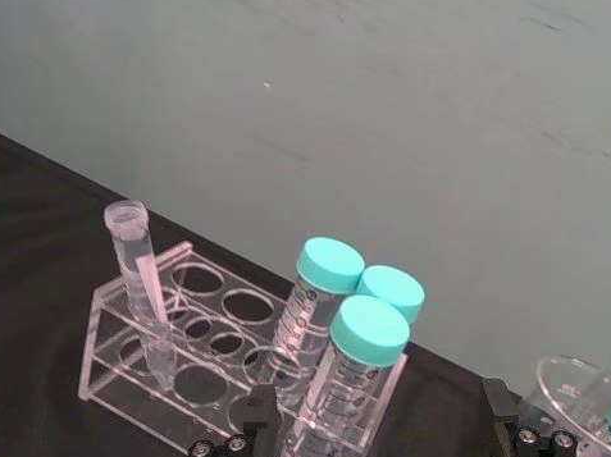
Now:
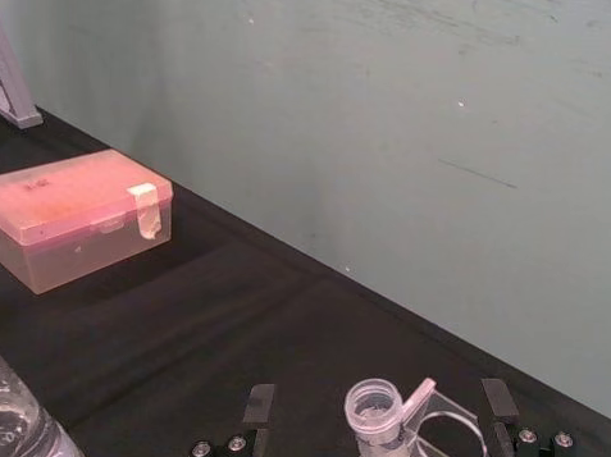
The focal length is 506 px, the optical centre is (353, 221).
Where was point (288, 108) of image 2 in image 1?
[100, 72]
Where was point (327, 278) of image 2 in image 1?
hidden
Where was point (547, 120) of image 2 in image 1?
[334, 104]
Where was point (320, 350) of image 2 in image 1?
[107, 254]
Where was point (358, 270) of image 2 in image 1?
hidden
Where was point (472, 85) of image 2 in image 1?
[274, 68]
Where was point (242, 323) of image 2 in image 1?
[32, 231]
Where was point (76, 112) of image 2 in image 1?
out of view
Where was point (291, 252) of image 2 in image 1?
[87, 183]
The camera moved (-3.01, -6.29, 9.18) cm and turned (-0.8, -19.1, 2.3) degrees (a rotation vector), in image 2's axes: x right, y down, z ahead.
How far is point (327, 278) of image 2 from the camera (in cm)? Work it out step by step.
Same point in image 1: hidden, so can't triangulate
Depth ≈ 41.1 cm
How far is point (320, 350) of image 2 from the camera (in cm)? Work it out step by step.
Same point in image 1: (107, 254)
Lens distortion: small
Without the rotation = (107, 254) rotated by (0.8, 19.1, -2.3) degrees = (294, 250)
Shift in y = 250 − 350 = -100 px
Pixels from centre = 250 − 221 = 29 px
Depth = (focal length × move down − pixels from centre × move ahead) ÷ shift = (506 × (-6.29) − 29 × 9.18) ÷ (-100) = (-3182.74 − 266.22) ÷ (-100) = -3448.96 ÷ (-100) = 34.5 cm
